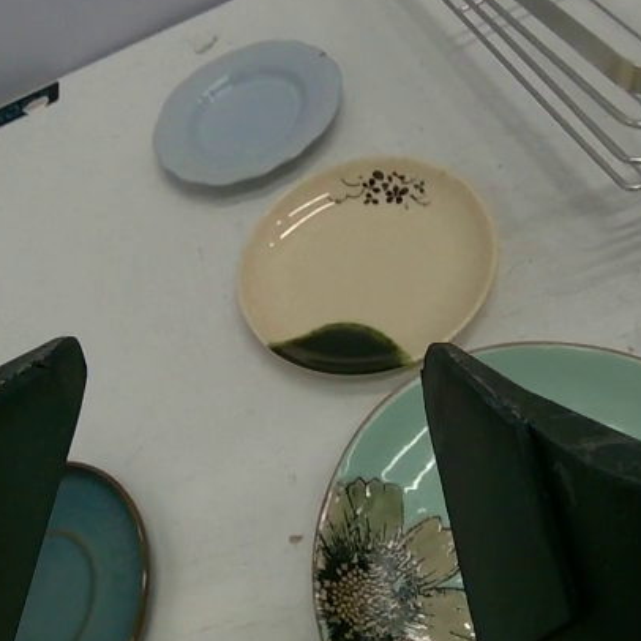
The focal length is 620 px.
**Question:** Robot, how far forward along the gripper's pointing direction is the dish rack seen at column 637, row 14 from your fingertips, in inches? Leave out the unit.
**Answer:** 12.7

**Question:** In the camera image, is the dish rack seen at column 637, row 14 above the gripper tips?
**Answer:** yes

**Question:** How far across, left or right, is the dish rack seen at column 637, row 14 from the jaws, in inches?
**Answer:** 9.8 to the right

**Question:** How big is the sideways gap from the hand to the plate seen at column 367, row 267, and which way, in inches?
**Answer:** 2.4 to the right

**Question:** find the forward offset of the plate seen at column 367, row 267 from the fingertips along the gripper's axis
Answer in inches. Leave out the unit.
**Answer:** 6.3

